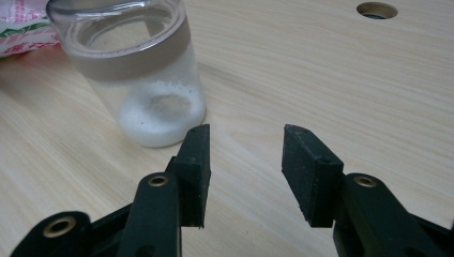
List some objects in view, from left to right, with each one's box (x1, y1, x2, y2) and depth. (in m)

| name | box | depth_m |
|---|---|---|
| pink plastic bag | [0, 0, 59, 58] | 0.278 |
| clear glass jar | [46, 0, 206, 148] | 0.137 |

